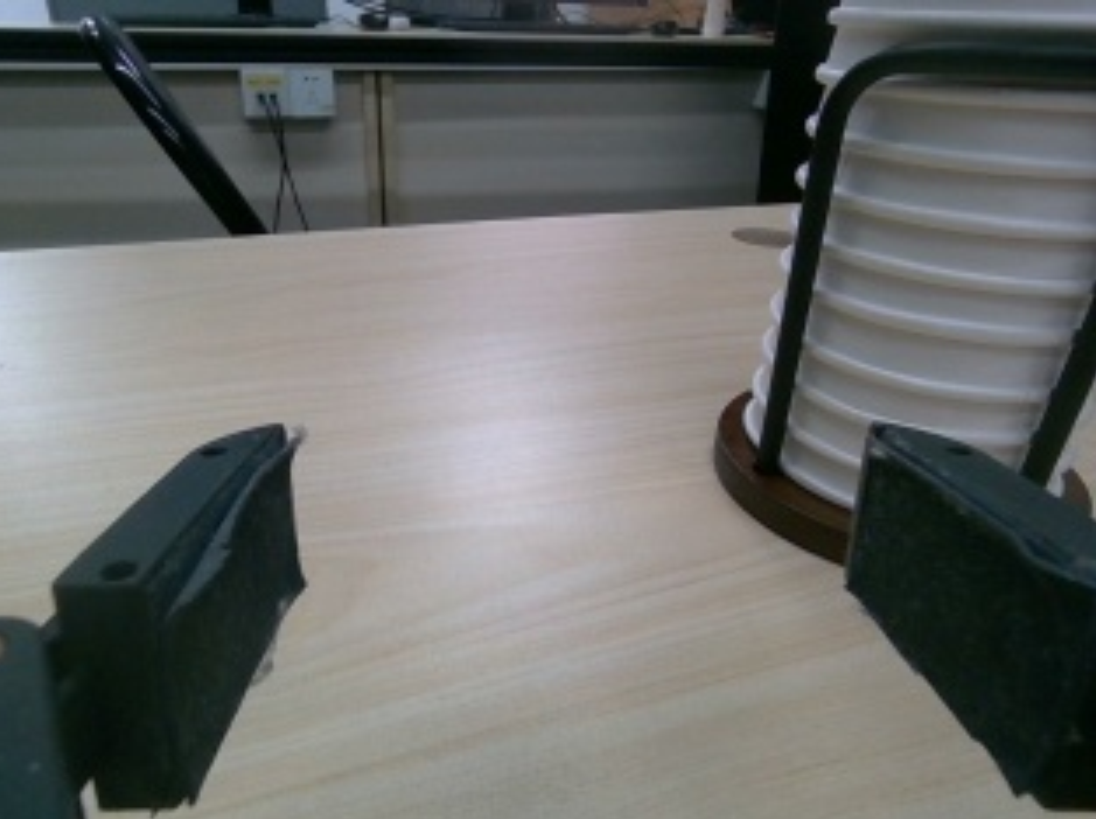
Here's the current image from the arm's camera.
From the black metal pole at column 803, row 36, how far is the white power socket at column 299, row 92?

0.938 metres

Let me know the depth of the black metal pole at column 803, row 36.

1.356 metres

